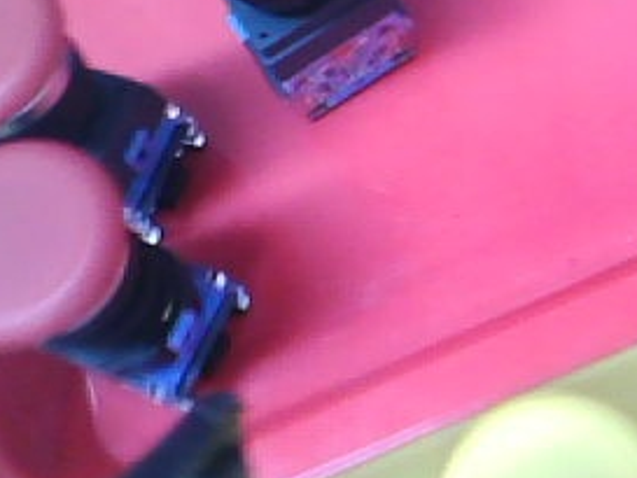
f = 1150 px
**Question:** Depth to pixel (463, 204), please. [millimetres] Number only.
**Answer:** 274

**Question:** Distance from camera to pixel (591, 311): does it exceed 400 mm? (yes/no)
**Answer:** No.

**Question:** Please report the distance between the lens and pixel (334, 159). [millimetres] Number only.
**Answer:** 287

